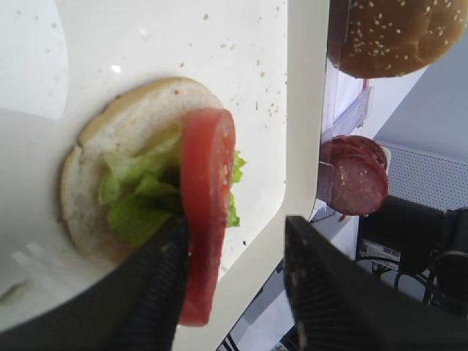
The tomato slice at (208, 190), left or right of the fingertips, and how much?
1.0cm left.
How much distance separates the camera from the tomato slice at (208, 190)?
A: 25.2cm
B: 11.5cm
B
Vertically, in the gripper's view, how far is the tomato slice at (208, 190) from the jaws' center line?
1.9cm up.
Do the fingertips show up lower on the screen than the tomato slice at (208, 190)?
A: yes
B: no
A
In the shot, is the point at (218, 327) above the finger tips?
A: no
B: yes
A
